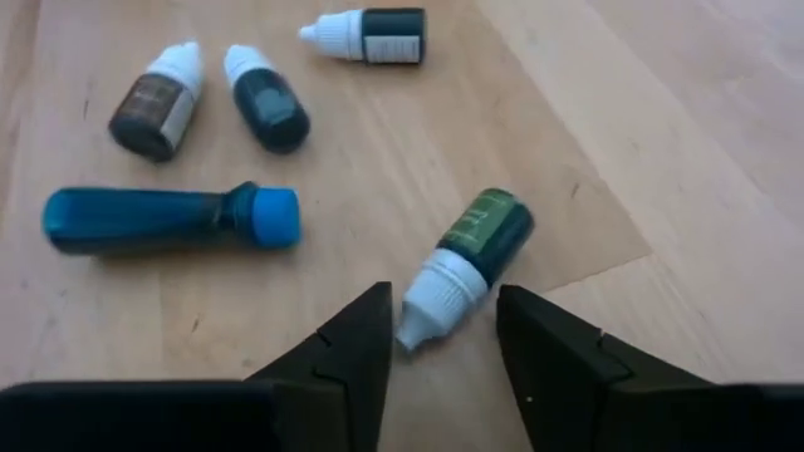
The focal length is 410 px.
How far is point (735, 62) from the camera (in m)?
0.162
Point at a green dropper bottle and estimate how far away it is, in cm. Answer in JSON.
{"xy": [471, 251], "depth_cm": 10.4}
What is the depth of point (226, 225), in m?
0.110
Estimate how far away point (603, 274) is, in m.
0.118
